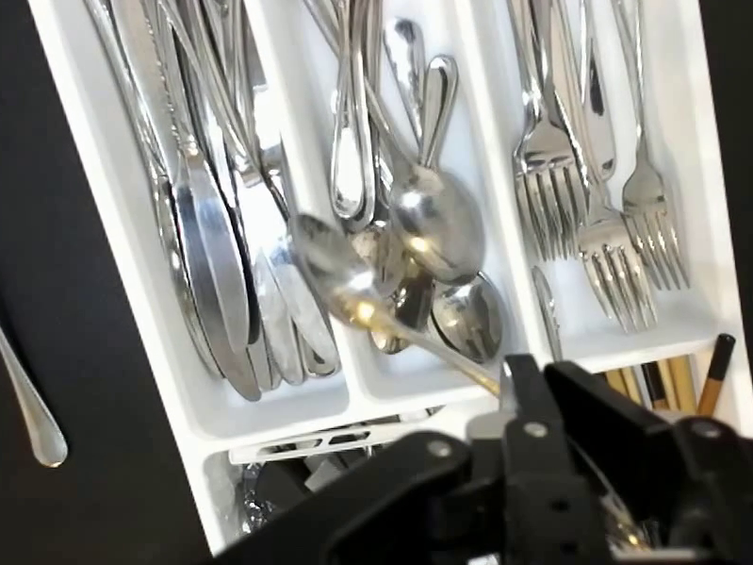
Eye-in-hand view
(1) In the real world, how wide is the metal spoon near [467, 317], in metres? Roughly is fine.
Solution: Approximately 0.03 metres
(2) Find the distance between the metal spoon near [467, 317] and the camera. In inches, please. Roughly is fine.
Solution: Approximately 14 inches
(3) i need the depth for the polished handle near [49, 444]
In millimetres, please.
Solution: Approximately 408 millimetres
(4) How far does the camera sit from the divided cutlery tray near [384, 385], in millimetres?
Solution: Approximately 358 millimetres
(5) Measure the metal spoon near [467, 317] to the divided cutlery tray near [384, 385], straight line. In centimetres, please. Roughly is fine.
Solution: Approximately 6 centimetres
